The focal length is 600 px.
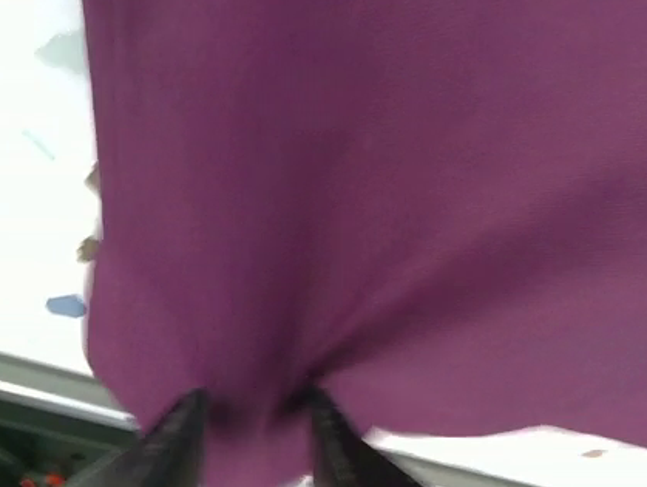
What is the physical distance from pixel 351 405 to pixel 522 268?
7.2cm

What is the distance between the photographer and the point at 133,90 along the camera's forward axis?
0.431 feet

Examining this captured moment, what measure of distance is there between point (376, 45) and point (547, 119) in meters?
0.042

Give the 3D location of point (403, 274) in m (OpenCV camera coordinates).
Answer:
(0.022, 0.009, 0.165)

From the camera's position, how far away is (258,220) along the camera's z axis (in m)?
0.148

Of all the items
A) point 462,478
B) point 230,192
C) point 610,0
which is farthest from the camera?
point 462,478

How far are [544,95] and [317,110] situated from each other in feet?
0.158

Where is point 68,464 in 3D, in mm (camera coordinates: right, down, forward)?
(-117, 101, 262)

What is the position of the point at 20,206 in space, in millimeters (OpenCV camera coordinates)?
(-84, -10, 164)

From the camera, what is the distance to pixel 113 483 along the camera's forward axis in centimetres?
8.3

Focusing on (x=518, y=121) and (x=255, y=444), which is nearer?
(x=518, y=121)

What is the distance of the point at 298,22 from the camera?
0.122 metres

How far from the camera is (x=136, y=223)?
157 mm

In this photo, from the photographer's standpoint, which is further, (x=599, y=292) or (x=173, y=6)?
(x=599, y=292)

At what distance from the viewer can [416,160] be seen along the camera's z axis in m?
0.144

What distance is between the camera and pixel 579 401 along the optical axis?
0.210 meters

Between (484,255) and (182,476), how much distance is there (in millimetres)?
98

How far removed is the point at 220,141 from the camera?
0.138 m

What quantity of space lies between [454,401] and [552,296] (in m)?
0.055

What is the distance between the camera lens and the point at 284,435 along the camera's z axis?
0.538 feet

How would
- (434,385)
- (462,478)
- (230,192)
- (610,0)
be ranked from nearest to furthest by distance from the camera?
(610,0), (230,192), (434,385), (462,478)

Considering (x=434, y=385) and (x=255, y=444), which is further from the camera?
(x=434, y=385)

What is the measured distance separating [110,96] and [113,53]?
0.011 metres
